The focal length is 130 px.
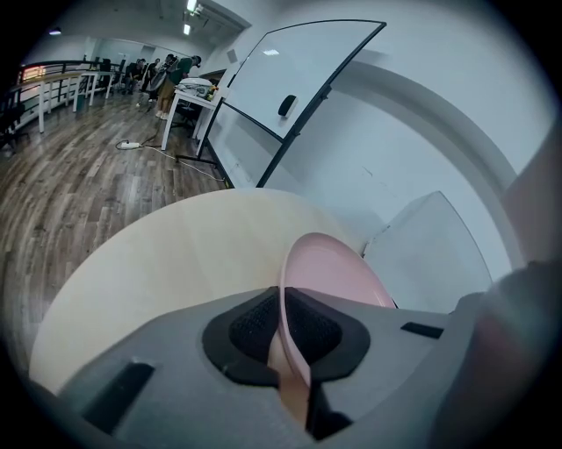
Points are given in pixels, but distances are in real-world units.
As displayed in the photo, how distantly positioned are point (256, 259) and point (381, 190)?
0.70m

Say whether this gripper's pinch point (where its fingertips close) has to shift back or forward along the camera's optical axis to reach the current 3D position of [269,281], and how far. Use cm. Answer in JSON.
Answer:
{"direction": "forward", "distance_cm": 2.9}

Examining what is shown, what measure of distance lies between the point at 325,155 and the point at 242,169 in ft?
2.81

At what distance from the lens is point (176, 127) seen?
6.019 ft

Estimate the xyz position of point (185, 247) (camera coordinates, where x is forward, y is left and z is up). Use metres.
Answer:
(0.111, 0.092, -0.025)

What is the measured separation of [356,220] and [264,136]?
3.361 ft

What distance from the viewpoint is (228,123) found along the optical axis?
1.48m

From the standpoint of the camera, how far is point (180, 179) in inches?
45.33

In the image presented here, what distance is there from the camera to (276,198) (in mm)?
291

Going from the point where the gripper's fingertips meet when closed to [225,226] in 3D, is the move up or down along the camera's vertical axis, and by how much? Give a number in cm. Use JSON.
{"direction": "up", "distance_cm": 4.7}

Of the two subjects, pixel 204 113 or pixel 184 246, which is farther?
pixel 204 113

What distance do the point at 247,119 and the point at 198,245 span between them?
161.8 cm

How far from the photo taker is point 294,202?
340 millimetres

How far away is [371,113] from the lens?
526mm

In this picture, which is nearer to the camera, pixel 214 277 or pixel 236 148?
pixel 214 277

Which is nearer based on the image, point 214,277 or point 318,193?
point 214,277

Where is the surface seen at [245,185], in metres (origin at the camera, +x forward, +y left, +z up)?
(1.245, 0.341, 0.357)

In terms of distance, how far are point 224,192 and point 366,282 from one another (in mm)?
285

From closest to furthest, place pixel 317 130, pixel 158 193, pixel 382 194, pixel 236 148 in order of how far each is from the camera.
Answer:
1. pixel 382 194
2. pixel 317 130
3. pixel 158 193
4. pixel 236 148

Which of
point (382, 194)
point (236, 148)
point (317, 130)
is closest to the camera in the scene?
point (382, 194)

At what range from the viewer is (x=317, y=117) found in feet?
2.42

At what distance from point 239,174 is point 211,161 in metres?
0.63

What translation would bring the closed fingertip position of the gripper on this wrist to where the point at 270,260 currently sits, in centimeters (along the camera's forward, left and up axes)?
(5.1, 2.1, 0.6)

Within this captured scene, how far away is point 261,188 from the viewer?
11.42 inches

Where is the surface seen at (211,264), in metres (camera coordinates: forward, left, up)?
(0.116, 0.067, -0.041)

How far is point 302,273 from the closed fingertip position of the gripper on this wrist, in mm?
50

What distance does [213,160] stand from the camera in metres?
1.67
